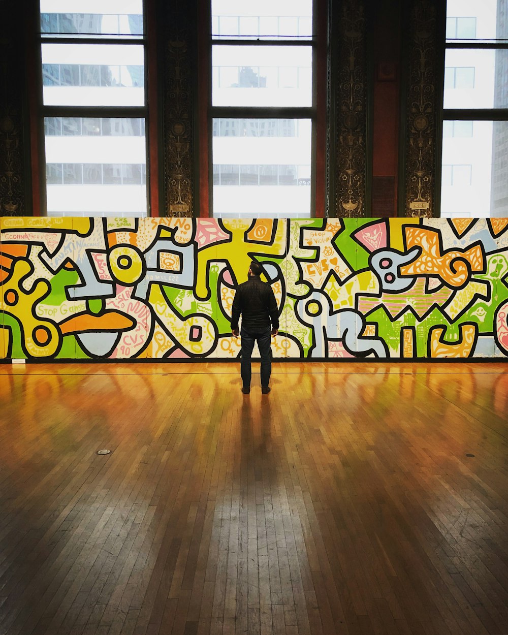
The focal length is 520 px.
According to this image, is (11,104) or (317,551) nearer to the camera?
(317,551)

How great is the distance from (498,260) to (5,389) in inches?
299

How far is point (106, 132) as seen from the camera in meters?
9.95

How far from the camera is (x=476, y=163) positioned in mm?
10133

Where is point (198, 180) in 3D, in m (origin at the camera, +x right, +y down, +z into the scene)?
(-1.04, -2.58, 9.85)

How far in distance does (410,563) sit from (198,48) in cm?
955

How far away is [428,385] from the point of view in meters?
6.95

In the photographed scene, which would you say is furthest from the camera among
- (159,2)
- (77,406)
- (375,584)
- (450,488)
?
(159,2)

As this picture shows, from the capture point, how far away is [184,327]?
8.56m

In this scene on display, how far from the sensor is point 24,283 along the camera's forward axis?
847 centimetres

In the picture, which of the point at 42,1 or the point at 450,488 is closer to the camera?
the point at 450,488

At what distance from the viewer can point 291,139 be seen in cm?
1005

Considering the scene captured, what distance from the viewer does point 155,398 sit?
625 cm

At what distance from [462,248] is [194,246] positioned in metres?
4.33

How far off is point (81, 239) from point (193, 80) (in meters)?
3.75

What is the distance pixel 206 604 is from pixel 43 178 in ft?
30.7

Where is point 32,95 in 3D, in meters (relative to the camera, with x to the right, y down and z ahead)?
(-4.09, -4.10, 9.70)

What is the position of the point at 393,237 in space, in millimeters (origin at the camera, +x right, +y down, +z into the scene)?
(2270, -1290, 8508)

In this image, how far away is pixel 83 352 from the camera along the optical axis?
8617 mm

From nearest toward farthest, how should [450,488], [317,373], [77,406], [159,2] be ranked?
[450,488], [77,406], [317,373], [159,2]

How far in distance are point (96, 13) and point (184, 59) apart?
1.90 meters

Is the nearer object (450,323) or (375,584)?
(375,584)

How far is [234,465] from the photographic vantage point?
4055 mm
